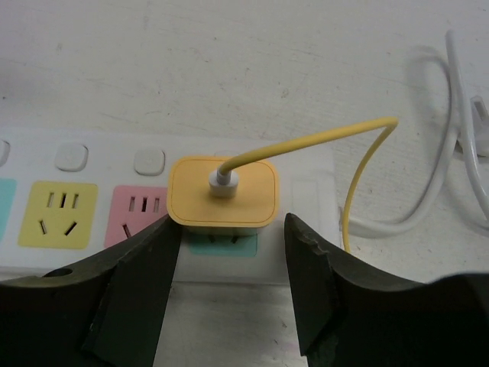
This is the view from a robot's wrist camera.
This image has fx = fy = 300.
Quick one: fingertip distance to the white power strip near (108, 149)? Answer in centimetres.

Approximately 7.8 cm.

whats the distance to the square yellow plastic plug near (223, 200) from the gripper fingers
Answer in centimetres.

Approximately 4.0 cm.

